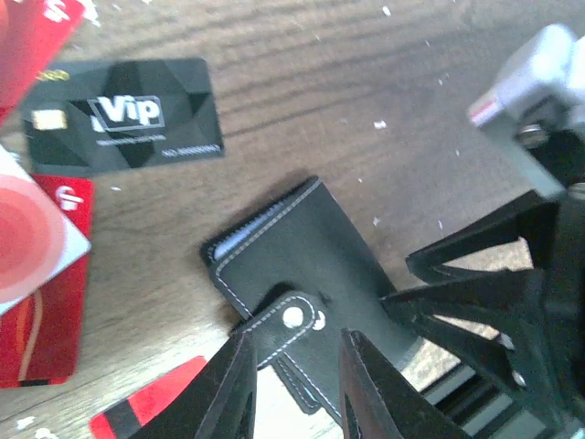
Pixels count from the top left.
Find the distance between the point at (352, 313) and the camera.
18.1 centimeters.
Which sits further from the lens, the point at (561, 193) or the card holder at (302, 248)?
The card holder at (302, 248).
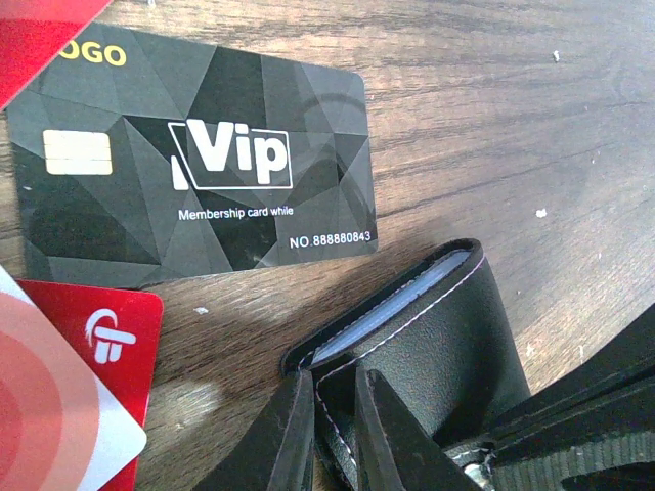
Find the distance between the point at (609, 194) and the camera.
21.8 centimeters.
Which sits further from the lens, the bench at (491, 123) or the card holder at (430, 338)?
The bench.
